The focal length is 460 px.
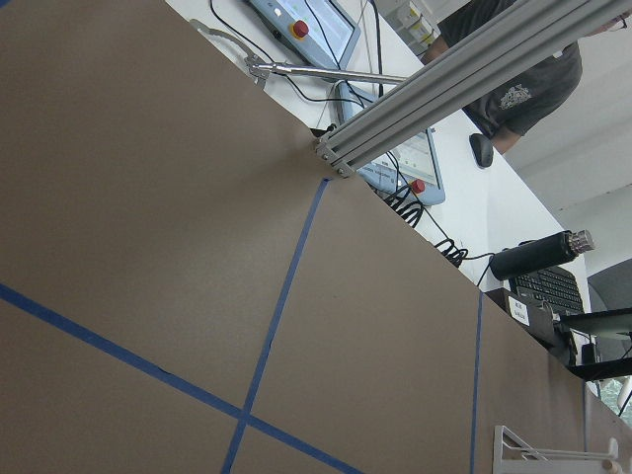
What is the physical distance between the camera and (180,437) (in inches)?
16.09

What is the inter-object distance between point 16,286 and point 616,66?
9.310 ft

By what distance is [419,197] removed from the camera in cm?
96.4

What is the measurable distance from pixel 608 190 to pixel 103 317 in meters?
2.351

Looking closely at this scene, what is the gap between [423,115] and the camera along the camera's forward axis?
57.0 centimetres

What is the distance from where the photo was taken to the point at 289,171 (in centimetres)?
61.6

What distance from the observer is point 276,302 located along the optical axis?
530mm

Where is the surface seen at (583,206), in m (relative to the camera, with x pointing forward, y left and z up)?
(2.219, -1.295, 0.155)

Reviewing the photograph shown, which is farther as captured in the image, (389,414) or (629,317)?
(629,317)

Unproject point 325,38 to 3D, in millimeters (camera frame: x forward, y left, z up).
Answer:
(930, -19, 408)

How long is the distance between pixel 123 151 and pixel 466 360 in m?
0.601

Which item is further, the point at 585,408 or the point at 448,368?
the point at 585,408

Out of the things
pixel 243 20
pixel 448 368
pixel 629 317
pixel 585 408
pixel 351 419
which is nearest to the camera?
pixel 351 419

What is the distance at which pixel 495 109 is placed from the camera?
1.570 m

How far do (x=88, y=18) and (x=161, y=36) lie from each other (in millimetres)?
83

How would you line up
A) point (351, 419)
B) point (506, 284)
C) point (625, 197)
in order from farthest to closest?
point (625, 197)
point (506, 284)
point (351, 419)

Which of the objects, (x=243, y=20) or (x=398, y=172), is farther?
(x=398, y=172)

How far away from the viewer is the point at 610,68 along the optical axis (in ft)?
7.781

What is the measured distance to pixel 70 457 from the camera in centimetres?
35.0

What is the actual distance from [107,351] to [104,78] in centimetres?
27.9

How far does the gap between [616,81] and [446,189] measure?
6.339ft

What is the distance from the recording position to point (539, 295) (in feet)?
4.048

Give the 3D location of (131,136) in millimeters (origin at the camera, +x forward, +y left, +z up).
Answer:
(476, 191, 106)
